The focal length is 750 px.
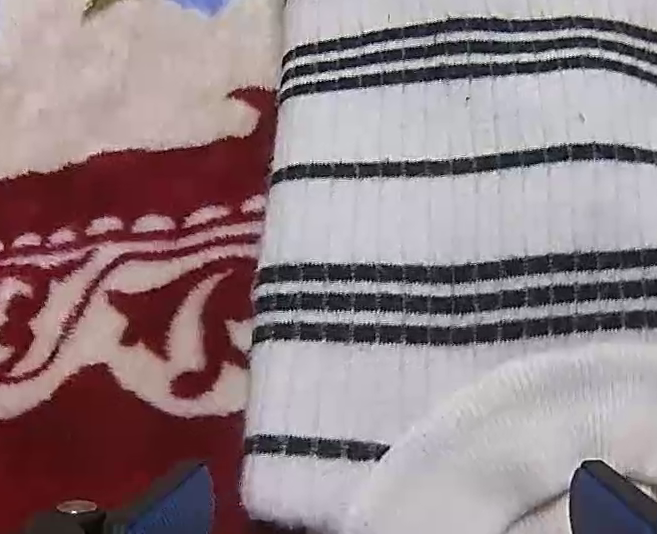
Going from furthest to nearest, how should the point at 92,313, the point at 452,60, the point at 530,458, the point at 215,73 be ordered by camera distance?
the point at 215,73 → the point at 92,313 → the point at 452,60 → the point at 530,458

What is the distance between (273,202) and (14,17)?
0.809ft

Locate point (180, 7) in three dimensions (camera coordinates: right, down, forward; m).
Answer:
(-0.080, -0.137, 0.373)

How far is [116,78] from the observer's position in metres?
0.358

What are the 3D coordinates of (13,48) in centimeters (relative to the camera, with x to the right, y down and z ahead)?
(-18.0, -12.4, 38.4)

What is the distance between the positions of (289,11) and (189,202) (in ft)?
0.302

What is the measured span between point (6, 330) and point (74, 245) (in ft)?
0.159

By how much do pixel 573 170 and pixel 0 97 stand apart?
0.296 m

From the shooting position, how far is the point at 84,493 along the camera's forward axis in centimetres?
27.1

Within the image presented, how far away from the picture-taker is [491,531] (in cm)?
21.9

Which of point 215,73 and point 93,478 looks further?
point 215,73

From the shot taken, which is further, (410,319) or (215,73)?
(215,73)

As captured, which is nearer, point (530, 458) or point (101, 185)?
point (530, 458)

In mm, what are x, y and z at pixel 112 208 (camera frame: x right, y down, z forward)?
(-97, -26, 324)

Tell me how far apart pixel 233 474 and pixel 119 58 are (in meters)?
0.220

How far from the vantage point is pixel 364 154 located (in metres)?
0.260

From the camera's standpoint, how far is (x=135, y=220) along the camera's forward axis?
1.048 feet

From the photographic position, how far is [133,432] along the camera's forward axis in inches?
10.99

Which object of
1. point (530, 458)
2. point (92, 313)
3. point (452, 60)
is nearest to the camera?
point (530, 458)

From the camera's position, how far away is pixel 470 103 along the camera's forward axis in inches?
10.12

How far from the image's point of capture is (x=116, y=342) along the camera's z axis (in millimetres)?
295

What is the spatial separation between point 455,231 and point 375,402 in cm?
6.3

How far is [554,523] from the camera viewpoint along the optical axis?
0.732ft
